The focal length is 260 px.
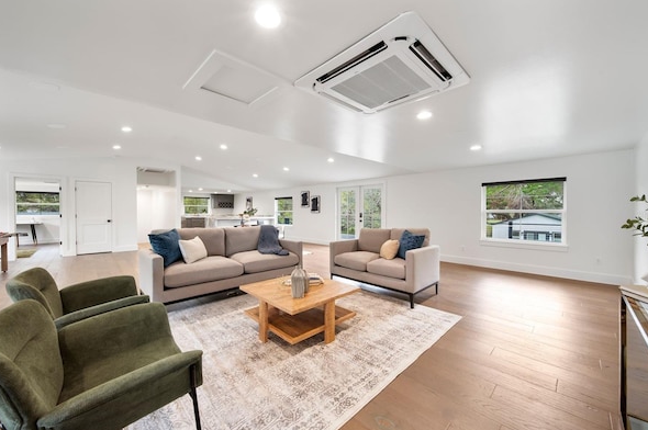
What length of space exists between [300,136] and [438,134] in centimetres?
179

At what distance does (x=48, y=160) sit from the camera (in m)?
6.16

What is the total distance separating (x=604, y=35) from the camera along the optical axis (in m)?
1.41

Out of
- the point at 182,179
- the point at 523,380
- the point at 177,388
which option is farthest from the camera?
the point at 182,179

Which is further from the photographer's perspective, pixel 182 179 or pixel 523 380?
pixel 182 179

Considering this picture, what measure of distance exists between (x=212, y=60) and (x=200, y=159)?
6.28 meters

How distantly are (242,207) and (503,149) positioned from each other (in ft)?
34.8

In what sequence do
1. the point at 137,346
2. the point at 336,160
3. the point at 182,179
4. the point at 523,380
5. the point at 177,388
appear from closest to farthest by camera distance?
the point at 177,388, the point at 137,346, the point at 523,380, the point at 336,160, the point at 182,179

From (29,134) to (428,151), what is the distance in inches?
252

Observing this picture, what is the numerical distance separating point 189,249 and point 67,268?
158 inches

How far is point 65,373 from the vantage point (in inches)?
48.5

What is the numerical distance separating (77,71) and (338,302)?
317cm

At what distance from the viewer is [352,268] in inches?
144

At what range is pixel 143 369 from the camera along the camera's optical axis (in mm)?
1037

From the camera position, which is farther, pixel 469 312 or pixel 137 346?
pixel 469 312

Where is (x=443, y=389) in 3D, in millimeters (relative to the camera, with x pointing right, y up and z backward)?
(784, -1150, -1687)

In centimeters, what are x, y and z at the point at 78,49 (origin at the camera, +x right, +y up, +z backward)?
(-152, 102, -161)

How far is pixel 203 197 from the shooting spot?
12.7m

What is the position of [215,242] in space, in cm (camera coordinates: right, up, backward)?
(-155, -40, -371)

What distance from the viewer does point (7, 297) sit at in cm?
342

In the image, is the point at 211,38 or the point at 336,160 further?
the point at 336,160

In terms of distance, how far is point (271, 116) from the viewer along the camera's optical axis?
2.73 metres

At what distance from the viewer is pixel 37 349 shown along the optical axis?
3.48 ft
